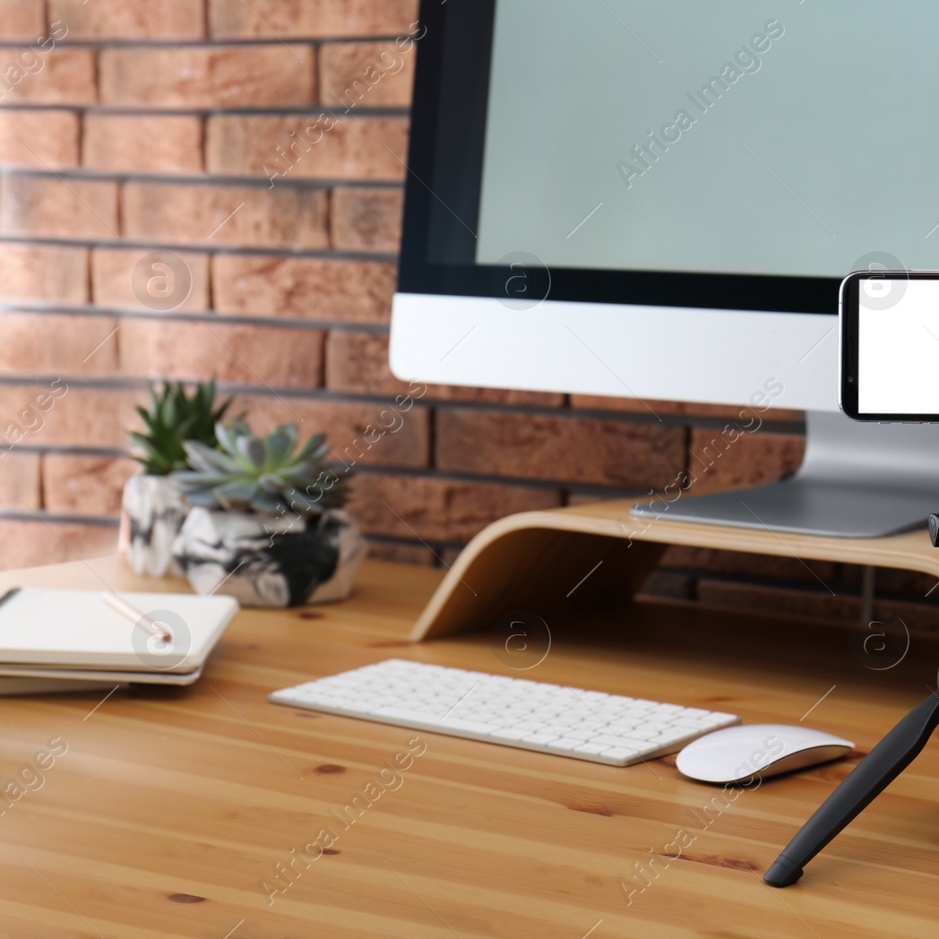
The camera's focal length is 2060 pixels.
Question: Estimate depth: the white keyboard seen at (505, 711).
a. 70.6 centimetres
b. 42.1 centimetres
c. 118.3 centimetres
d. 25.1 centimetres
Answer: c. 118.3 centimetres

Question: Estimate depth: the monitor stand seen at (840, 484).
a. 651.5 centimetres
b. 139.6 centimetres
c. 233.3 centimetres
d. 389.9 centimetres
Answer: b. 139.6 centimetres

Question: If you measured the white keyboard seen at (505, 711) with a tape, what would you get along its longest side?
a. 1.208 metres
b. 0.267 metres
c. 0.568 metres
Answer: b. 0.267 metres

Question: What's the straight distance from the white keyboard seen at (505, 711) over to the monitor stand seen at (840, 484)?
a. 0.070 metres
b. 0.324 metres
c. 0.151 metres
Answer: b. 0.324 metres

